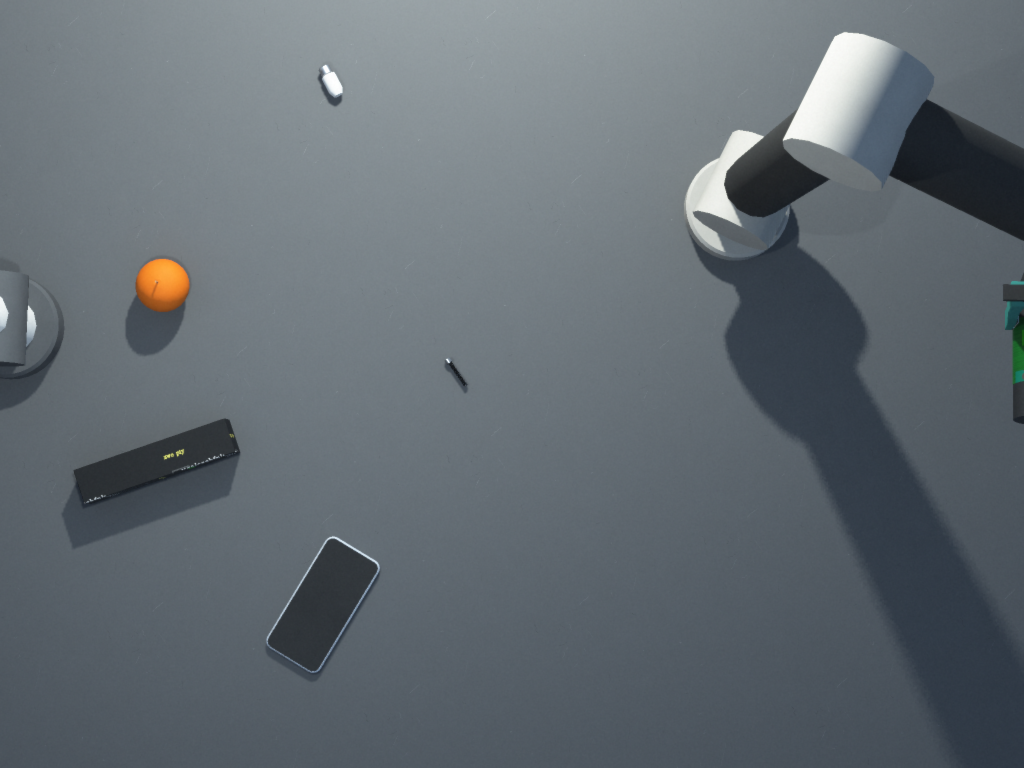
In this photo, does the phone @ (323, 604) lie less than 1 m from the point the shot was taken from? no
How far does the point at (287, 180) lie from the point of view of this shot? Roughly 2.17 m from the viewpoint.
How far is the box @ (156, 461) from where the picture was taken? The depth is 2.11 m.
